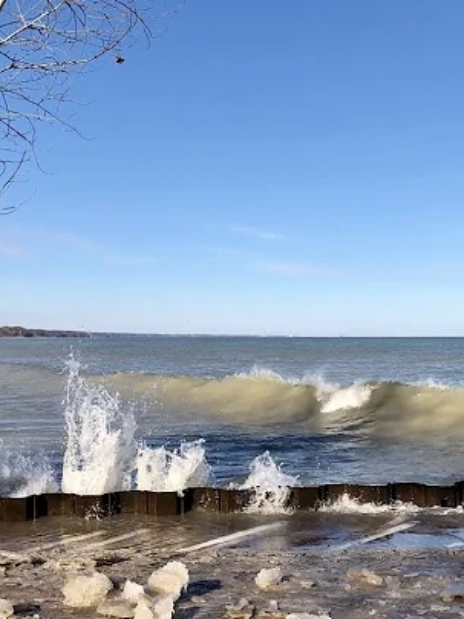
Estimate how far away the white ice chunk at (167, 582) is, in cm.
547.9
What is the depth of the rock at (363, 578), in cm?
594.5
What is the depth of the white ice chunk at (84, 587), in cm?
527.3
